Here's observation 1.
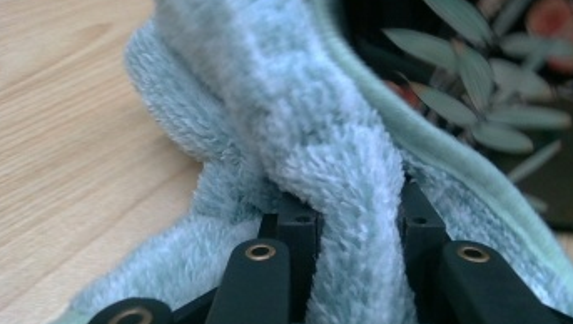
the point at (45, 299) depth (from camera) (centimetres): 10
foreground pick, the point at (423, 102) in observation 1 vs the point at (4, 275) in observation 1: point at (423, 102) in observation 1
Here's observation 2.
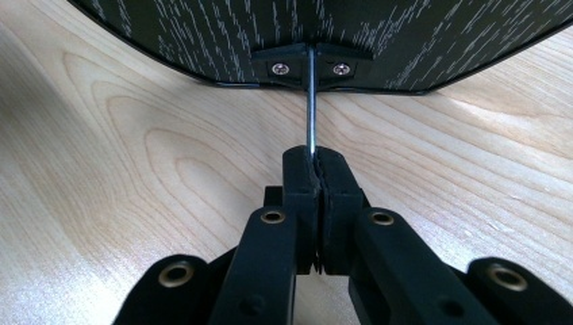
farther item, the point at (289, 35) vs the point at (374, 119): point at (374, 119)
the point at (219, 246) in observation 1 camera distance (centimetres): 10
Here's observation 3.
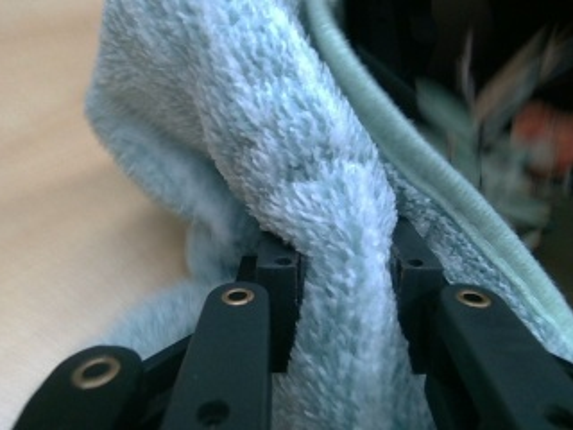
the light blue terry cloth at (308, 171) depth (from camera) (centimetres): 8
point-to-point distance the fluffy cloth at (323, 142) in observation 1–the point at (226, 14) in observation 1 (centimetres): 4
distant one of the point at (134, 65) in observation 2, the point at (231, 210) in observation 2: point at (134, 65) in observation 2
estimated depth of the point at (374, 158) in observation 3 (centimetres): 9
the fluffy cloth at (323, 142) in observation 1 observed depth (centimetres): 8
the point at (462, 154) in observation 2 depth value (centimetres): 12
